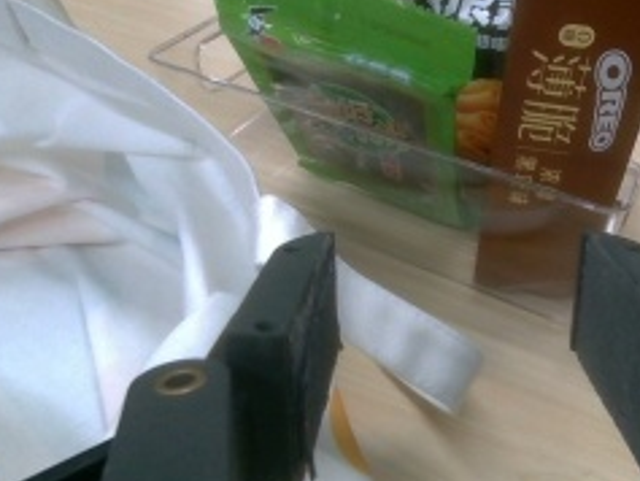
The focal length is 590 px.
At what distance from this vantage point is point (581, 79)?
199mm

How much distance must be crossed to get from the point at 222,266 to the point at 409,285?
11.4 cm

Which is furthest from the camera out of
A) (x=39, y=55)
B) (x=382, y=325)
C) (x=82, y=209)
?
(x=82, y=209)

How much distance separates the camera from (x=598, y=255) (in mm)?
86

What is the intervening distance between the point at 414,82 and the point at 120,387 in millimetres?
176

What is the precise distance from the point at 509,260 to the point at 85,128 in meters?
0.209

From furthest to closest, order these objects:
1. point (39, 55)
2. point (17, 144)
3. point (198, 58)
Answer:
1. point (198, 58)
2. point (17, 144)
3. point (39, 55)

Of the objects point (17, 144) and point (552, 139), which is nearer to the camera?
point (552, 139)

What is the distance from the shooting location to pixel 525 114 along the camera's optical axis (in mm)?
216

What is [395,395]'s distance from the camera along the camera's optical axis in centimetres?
25.4

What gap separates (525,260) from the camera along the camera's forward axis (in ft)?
0.898

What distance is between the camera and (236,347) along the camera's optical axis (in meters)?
0.072

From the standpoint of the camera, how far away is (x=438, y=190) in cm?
28.2

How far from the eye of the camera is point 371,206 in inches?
13.61

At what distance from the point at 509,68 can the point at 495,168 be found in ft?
0.144

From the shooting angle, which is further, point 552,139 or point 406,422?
point 406,422

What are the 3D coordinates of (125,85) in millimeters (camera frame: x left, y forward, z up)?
(74, 240, 60)

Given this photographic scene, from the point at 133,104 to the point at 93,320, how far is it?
0.103m

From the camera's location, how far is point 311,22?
8.87 inches

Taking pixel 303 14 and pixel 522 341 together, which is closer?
pixel 303 14

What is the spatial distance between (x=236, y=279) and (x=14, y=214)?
16.0cm

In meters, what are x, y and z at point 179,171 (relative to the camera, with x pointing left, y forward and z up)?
(0.062, 0.280, 0.031)

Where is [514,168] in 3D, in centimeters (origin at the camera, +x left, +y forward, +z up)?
(-8.0, 23.3, 2.9)
